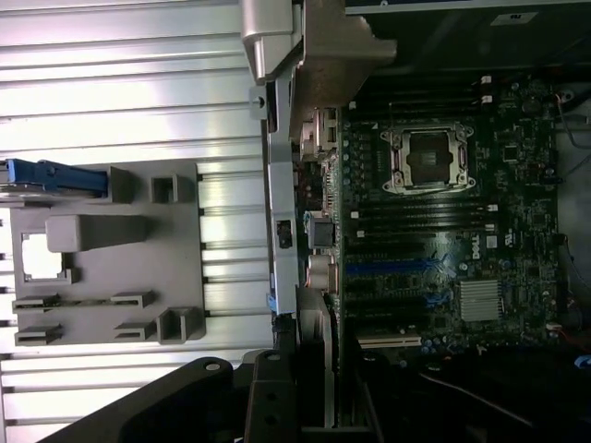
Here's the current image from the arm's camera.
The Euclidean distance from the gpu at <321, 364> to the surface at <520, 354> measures 36.7 cm.
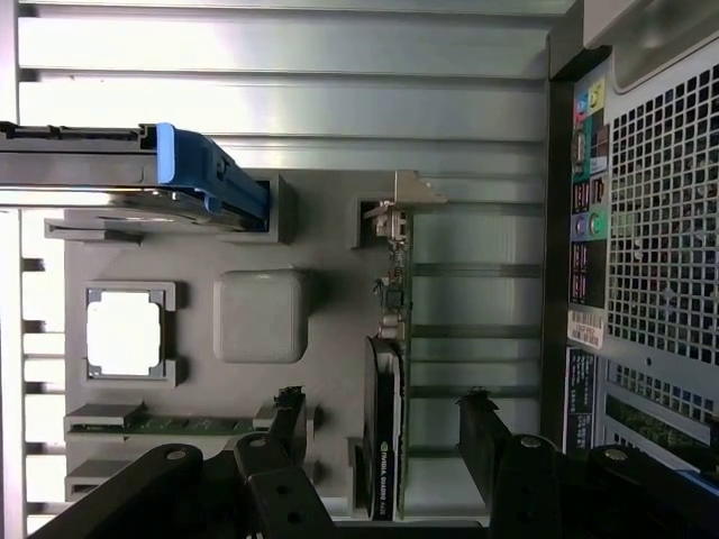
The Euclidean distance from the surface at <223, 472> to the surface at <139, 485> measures 1.8 cm.
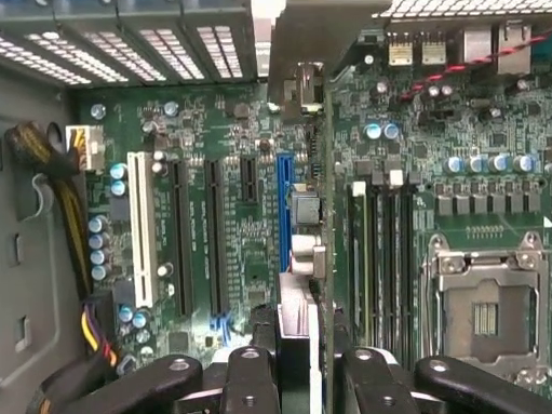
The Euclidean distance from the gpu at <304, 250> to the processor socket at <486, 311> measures 17.6 cm.
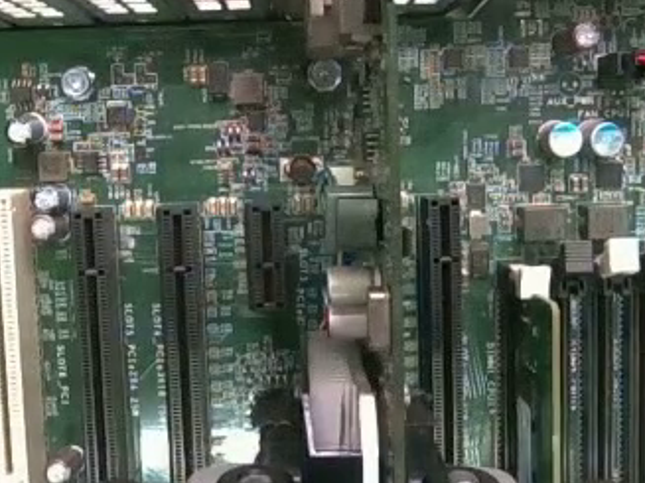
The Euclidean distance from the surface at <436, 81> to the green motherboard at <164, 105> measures 6.5 cm.
